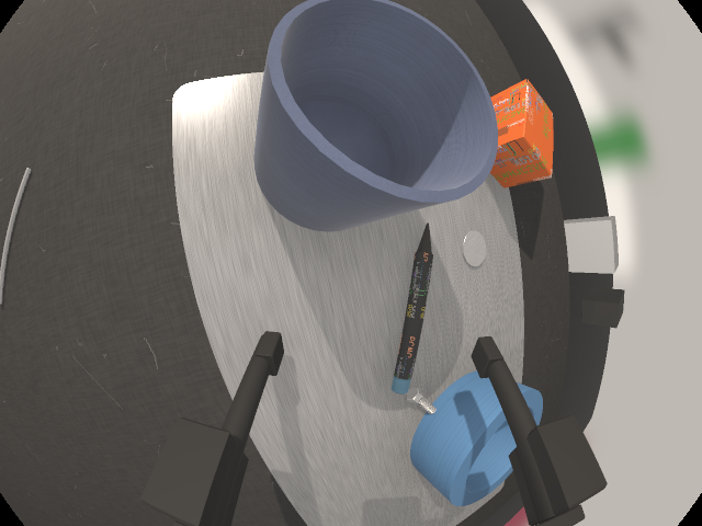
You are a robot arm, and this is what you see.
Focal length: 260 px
(1) Please report the distance between the lens and the box at column 522, row 136.
Solution: 12.7 centimetres.
(2) Could you estimate how far the surface at column 133, row 158 is from the camera?
Solution: 9.1 centimetres.
(3) Does the bolt at column 417, row 398 or the coin at column 474, row 248 sit farther from the camera?
Solution: The coin.
(4) In this picture, how far from the camera is the pen at column 414, row 315?
Solution: 13.9 centimetres.
